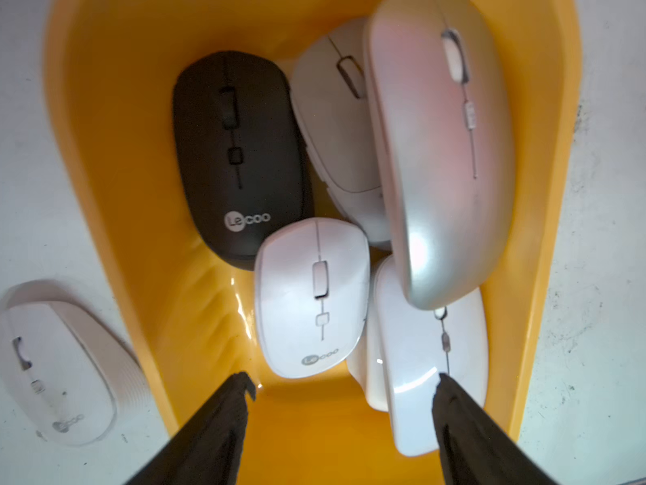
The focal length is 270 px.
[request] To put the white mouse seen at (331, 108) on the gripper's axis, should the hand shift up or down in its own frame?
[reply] up
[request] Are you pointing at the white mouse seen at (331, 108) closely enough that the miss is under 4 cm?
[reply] no
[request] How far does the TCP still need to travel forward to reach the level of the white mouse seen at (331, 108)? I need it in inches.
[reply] 2.5 in
